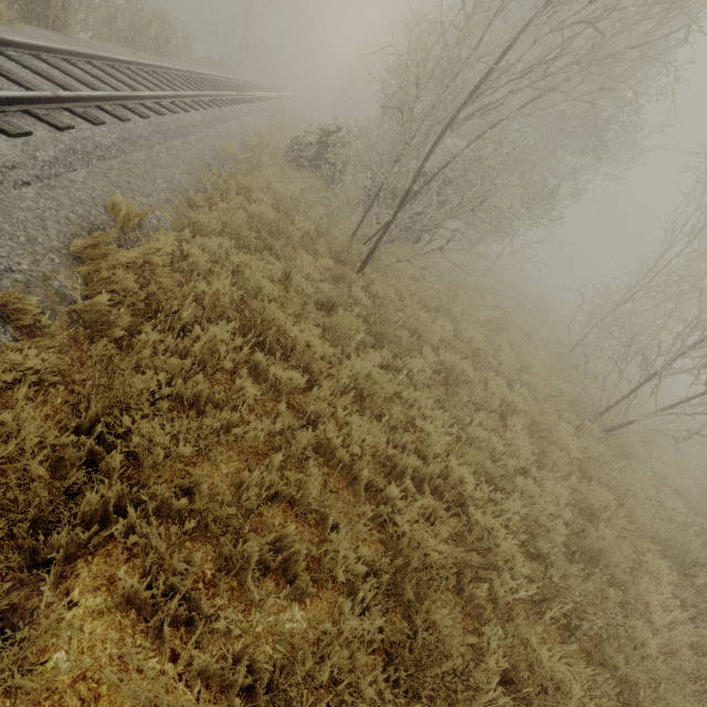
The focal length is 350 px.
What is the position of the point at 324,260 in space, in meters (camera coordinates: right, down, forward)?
(-0.65, -2.07, 7.84)

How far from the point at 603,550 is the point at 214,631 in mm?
5066

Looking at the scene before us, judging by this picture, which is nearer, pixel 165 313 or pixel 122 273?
pixel 122 273

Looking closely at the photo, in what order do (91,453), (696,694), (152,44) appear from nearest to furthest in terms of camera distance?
(91,453) → (696,694) → (152,44)

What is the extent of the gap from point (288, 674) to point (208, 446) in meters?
1.91

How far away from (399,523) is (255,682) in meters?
1.55

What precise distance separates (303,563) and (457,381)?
17.0 feet

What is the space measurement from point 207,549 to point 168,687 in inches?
31.8

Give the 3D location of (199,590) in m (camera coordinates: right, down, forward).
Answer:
(-1.12, 1.73, 2.57)

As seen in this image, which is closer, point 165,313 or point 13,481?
point 13,481

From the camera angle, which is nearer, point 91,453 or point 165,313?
point 91,453

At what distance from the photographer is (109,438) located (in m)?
2.82

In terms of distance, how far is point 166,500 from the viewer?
265 cm

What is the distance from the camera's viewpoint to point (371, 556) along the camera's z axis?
11.0 ft

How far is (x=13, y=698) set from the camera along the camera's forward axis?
6.00 feet

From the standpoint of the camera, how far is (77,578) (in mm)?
2287

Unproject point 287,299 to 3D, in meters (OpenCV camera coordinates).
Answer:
(-0.98, -0.80, 5.27)

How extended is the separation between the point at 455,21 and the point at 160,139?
65.6 feet

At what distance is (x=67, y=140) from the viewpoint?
5.09m

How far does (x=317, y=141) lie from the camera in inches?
531

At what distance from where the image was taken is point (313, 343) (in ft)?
15.5

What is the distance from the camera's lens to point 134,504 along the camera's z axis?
2.62 metres

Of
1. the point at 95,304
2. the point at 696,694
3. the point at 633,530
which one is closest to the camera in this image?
the point at 95,304
